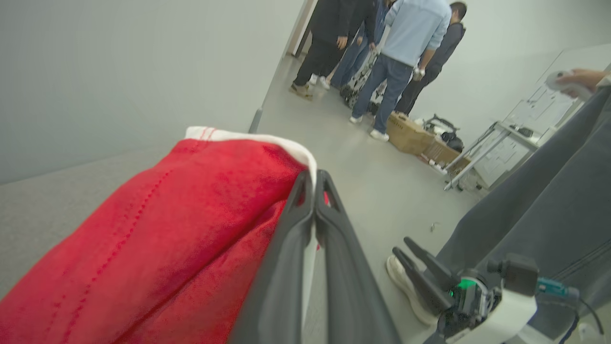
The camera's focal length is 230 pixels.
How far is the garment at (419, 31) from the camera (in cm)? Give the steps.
Physical size ≈ 50.0 cm
Endpoints: (391, 28), (444, 34)
Apparent size = √((444 − 391)² + (34 − 28)²) = 53 px
Distance from the camera = focal length × physical size / apparent size = 230 × 50.0 / 53 = 217.0 cm
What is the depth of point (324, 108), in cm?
280.6
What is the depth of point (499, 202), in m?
0.69
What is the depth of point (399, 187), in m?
1.92
